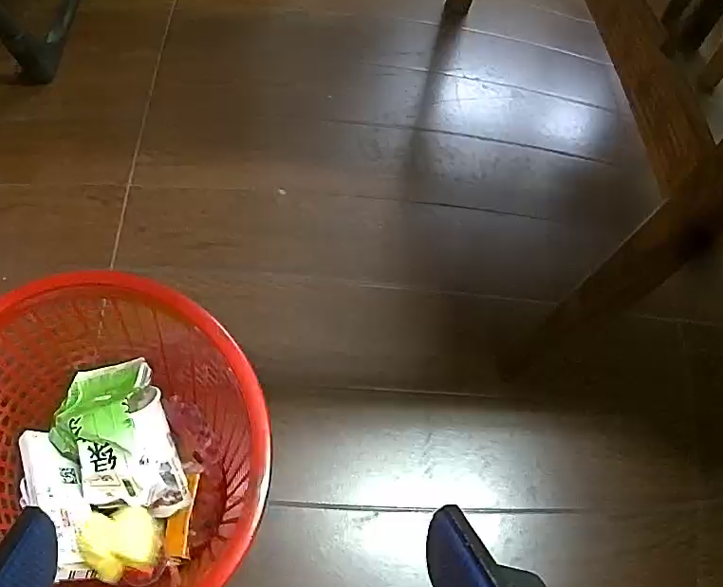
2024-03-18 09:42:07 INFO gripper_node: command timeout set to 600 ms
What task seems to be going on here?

Trash is being dropped into a bin.

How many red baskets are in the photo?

One

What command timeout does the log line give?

600 ms

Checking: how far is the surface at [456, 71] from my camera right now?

Estimated at 686 mm.

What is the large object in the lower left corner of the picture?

A red plastic basket

